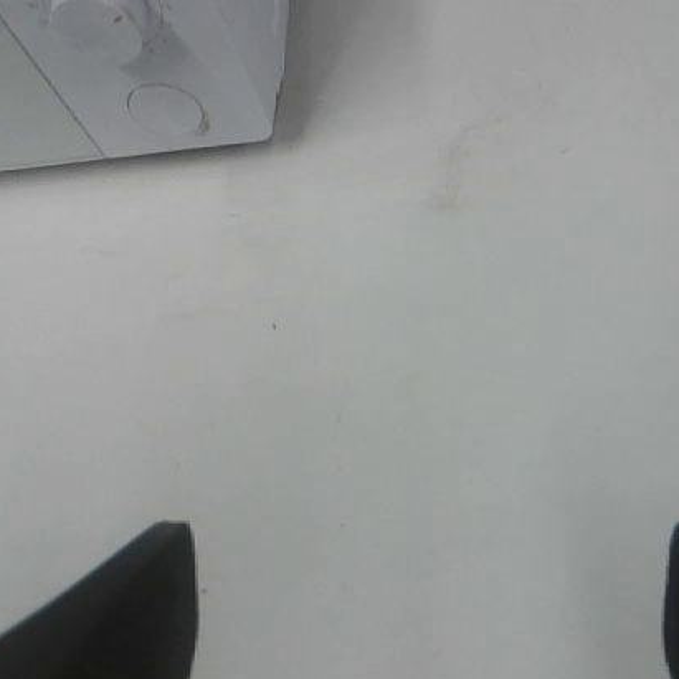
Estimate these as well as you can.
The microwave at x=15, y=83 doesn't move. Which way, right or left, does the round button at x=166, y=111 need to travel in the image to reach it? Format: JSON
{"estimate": "left"}

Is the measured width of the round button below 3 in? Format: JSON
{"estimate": true}

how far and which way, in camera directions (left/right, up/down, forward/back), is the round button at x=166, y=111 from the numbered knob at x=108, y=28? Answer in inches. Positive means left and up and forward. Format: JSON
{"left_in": -0.1, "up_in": -0.6, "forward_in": 2.6}

